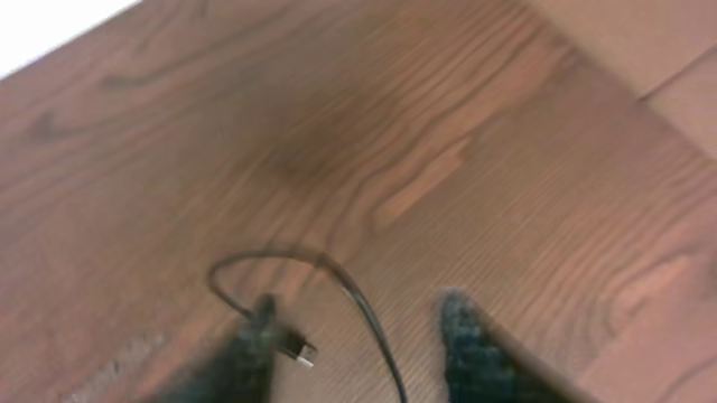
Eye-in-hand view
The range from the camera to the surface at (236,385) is 7 cm.
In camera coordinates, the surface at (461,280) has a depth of 29 cm.
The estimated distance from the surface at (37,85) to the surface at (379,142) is 34 cm.
